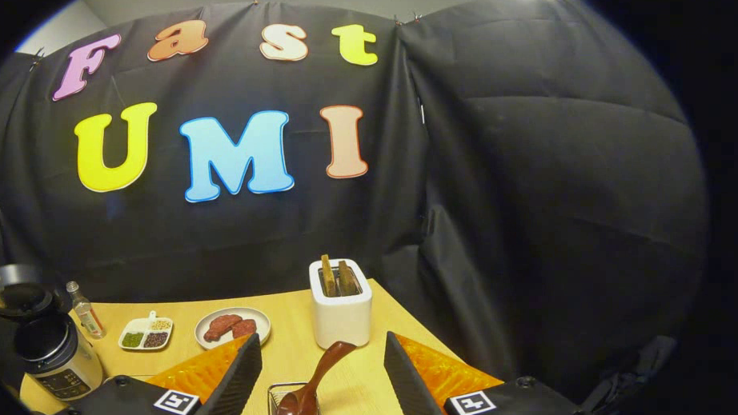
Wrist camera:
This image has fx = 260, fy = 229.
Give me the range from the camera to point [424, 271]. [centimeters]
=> 100 centimeters
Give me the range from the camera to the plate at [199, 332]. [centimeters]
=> 46 centimeters
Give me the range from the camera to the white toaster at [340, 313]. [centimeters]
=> 47 centimeters
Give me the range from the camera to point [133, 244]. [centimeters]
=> 55 centimeters
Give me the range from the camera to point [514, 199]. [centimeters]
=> 77 centimeters
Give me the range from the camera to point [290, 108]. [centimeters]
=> 80 centimeters
